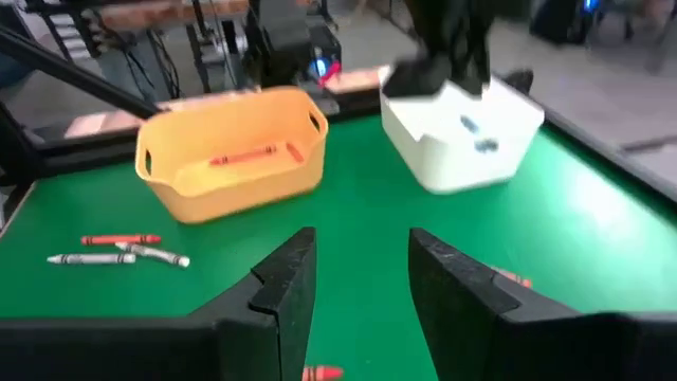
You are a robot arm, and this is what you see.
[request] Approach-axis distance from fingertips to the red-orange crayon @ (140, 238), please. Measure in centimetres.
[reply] roughly 22.9 cm
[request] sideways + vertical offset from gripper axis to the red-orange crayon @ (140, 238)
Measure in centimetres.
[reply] 22.3 cm left, 12.6 cm down
